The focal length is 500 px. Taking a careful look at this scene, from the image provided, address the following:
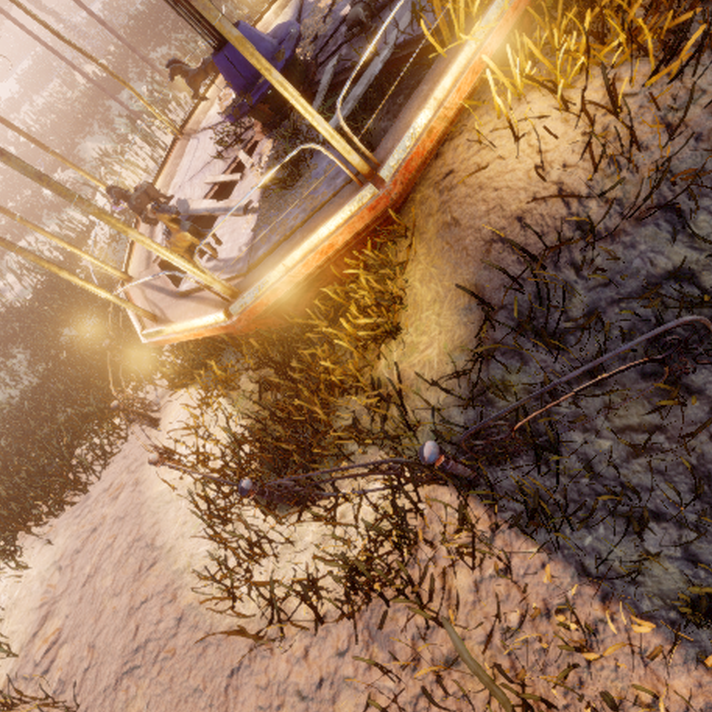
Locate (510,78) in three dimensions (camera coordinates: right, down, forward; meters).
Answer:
(1.45, -2.60, 4.63)

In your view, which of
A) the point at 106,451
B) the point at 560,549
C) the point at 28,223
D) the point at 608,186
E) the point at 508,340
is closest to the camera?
the point at 560,549

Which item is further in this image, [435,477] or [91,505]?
[91,505]

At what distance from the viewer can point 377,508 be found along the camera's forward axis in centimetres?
413

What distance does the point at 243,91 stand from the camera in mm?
6855

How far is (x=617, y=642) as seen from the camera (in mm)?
2779

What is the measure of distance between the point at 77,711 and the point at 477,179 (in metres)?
6.15

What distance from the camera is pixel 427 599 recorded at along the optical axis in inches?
139

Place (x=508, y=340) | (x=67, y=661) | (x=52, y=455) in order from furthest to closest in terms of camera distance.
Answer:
(x=52, y=455) → (x=67, y=661) → (x=508, y=340)

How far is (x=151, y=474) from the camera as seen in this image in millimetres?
6612

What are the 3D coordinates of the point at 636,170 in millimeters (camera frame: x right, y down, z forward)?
(1884, -1243, 3269)

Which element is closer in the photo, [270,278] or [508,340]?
[508,340]

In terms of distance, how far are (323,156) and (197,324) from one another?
92.7 inches

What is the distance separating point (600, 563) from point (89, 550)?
6.10 meters

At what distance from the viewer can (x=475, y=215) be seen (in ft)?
13.7

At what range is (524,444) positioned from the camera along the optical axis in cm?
344

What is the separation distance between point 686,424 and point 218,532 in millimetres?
4408

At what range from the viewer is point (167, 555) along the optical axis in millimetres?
5382

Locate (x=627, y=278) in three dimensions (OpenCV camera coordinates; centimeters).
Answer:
(181, -52, 324)

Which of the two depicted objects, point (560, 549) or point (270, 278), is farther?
point (270, 278)

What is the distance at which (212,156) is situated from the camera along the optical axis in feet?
26.2

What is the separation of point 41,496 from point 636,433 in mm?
7805

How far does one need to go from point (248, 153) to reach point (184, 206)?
143cm
